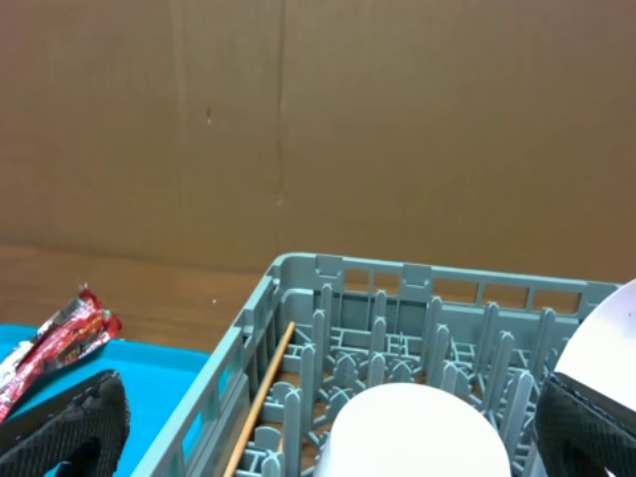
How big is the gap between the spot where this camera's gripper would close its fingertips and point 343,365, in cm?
32.1

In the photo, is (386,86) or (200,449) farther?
(386,86)

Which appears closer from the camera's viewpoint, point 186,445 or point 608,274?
point 186,445

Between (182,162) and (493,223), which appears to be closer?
(493,223)

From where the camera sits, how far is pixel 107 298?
0.569 metres

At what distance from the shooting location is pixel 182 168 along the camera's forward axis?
631 millimetres

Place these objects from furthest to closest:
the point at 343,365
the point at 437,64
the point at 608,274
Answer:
the point at 608,274
the point at 437,64
the point at 343,365

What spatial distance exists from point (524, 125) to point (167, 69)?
475 mm

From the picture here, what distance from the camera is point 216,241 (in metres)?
0.662

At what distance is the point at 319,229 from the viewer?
626 mm

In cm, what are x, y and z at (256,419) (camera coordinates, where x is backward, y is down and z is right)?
(-34.9, 14.6, -4.9)

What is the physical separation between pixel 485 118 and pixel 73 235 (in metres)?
0.646

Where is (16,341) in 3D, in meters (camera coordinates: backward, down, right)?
(-0.457, 0.108, -0.316)

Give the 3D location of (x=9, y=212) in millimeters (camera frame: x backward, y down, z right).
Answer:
(-711, -43, -502)

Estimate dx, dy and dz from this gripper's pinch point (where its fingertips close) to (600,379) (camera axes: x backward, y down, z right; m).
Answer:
(-0.176, 0.057, 0.180)

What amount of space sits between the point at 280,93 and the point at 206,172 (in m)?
0.159

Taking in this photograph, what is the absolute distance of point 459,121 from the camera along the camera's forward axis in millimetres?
544

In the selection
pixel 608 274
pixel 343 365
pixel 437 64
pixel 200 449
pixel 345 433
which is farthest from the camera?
pixel 608 274

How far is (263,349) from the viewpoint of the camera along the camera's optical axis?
1.296 feet

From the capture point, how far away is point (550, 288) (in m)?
0.431

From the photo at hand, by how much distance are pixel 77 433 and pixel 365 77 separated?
53.7 cm

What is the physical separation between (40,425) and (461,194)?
565mm

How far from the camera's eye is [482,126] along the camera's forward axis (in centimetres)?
54.2

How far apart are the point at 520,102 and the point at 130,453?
1.814 ft

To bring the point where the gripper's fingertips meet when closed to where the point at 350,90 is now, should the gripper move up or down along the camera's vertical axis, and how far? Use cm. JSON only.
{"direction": "up", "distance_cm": 22.6}

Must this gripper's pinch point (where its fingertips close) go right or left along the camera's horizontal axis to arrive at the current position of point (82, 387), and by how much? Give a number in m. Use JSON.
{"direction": "left", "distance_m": 0.048}

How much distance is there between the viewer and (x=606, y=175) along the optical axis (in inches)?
21.08
